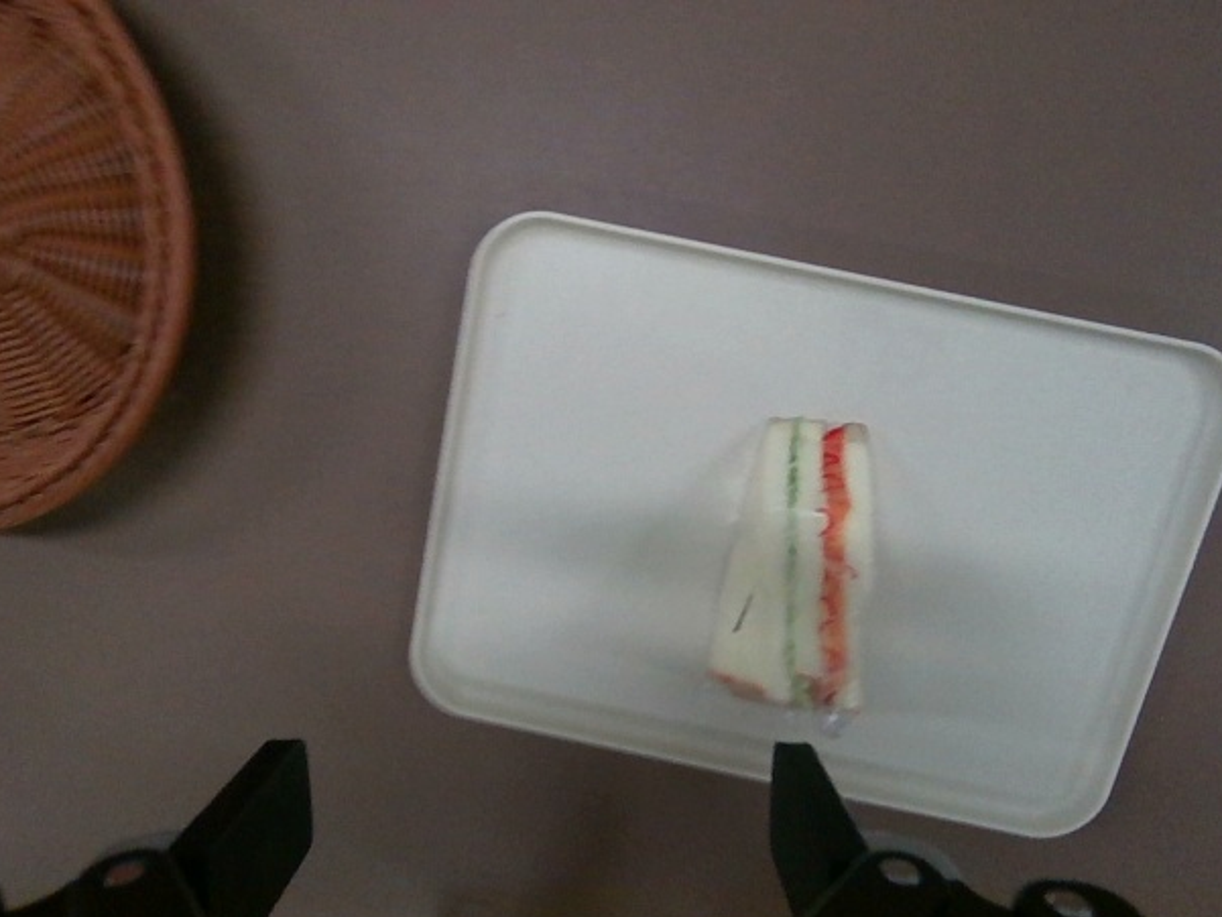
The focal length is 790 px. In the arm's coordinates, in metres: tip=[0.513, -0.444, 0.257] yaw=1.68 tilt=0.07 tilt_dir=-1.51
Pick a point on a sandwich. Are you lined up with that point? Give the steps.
Sandwich: at (800, 560)
Where the gripper would land: (615, 520)
Error right in the picture ≈ 0.095 m
Error up in the picture ≈ -0.021 m
Picture right, in the arm's axes = (cos(yaw), sin(yaw)) = (cos(1.68), sin(1.68)) = (-0.109, 0.994)
Picture up, in the arm's axes = (-sin(yaw), cos(yaw)) = (-0.994, -0.109)
Move = error right * picture right + error up * picture up = 0.095 * (-0.109, 0.994) + (-0.021) * (-0.994, -0.109) = (0.011, 0.097) m
Goal = tip + move = (0.513, -0.444) + (0.011, 0.097) = (0.524, -0.347) m
Distance to move = sqrt(0.011^2 + 0.097^2) = 0.098 m
Lined up (within 0.02 m)? 0.098 >= 0.02, so no
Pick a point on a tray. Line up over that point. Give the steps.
Tray: at (600, 407)
Where the gripper would land: (615, 520)
Error right in the picture ≈ -0.007 m
Error up in the picture ≈ 0.058 m
Picture right, in the arm's axes = (cos(yaw), sin(yaw)) = (cos(1.68), sin(1.68)) = (-0.109, 0.994)
Picture up, in the arm's axes = (-sin(yaw), cos(yaw)) = (-0.994, -0.109)
Move = error right * picture right + error up * picture up = -0.007 * (-0.109, 0.994) + 0.058 * (-0.994, -0.109) = (-0.057, -0.013) m
Goal = tip + move = (0.513, -0.444) + (-0.057, -0.013) = (0.456, -0.457) m
Distance to move = sqrt((-0.057)^2 + (-0.013)^2) = 0.058 m
Lined up before moving (within 0.02 m)? 0.058 >= 0.02, so no
